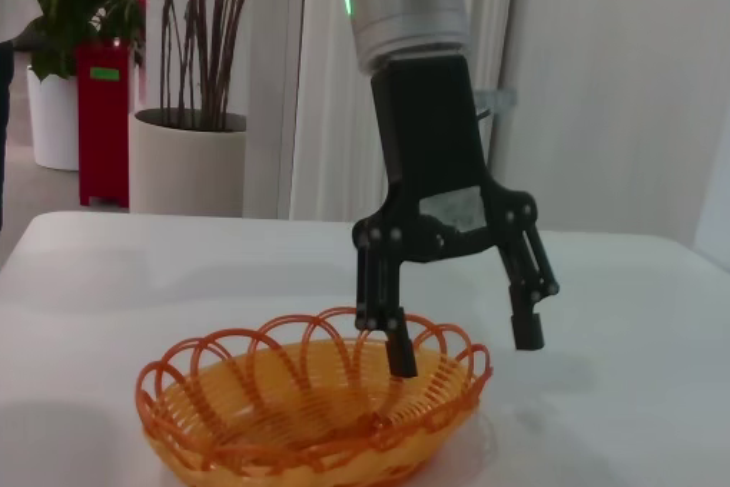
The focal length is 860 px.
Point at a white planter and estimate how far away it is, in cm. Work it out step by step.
Pixel: (50, 96)
Endpoints: (51, 76), (56, 168)
Apparent span = √((56 - 51)² + (168 - 76)²) = 92 px
Actual span ≈ 31.0 cm
Distance from the camera = focal length · actual span / apparent span = 860 · 31.0 / 92 = 289.8 cm
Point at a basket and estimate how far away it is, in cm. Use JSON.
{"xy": [279, 428], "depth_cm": 41.8}
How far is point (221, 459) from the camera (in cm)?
32.9
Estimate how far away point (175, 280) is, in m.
0.612
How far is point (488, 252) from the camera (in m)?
0.755
